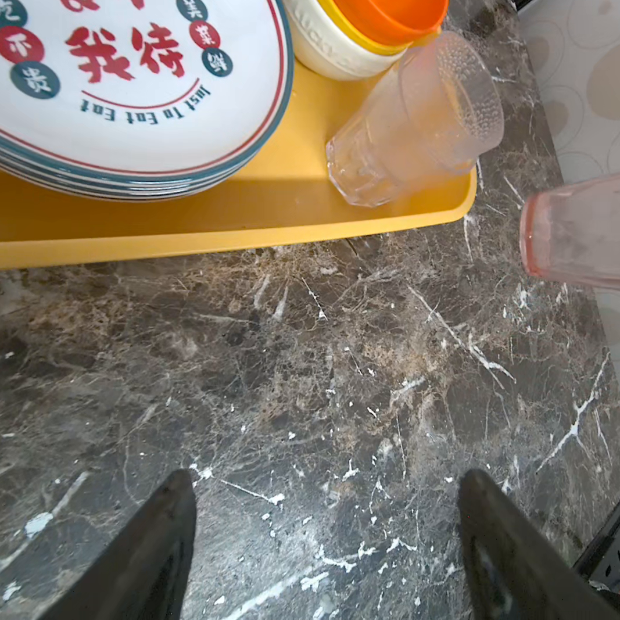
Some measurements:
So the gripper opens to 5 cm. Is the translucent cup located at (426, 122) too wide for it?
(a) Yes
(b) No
(a) Yes
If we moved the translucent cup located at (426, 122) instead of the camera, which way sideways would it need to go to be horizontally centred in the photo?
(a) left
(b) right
(a) left
